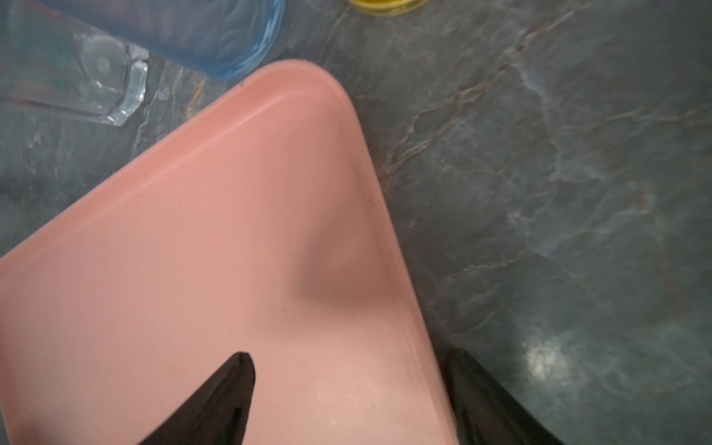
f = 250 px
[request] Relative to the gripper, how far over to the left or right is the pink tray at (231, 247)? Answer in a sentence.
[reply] I'd say 5.9 centimeters to the left.
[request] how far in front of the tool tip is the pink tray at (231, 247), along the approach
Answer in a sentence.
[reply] It's 4.9 centimeters.
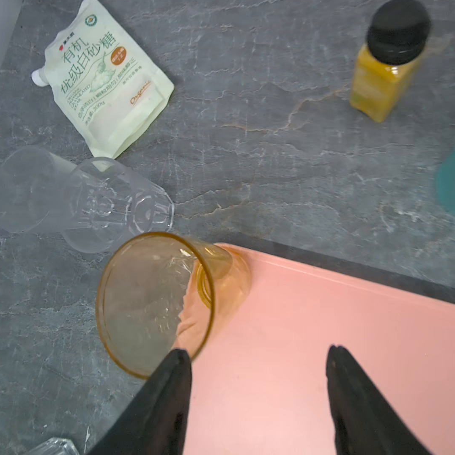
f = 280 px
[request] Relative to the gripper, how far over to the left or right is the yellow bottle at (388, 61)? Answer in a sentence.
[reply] I'd say 10.2 centimeters to the right.
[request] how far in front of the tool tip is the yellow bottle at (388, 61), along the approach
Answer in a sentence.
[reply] It's 17.1 centimeters.
